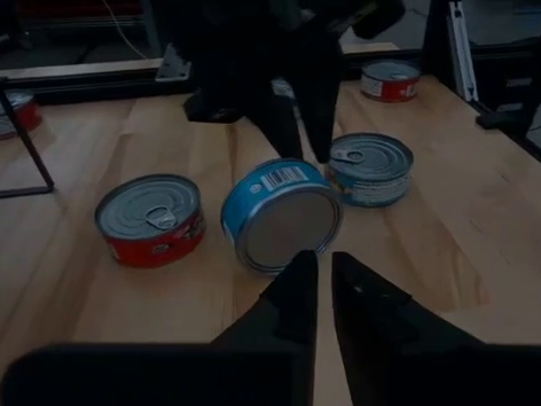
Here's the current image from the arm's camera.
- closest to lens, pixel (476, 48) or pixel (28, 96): Pixel (28, 96)
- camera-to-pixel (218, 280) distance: 11.3 inches
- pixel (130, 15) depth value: 123.3 inches
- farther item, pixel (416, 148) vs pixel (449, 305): Pixel (416, 148)
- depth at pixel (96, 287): 11.4 inches
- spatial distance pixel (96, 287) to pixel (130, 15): 134.6 inches
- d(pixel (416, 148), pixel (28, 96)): 20.0 inches
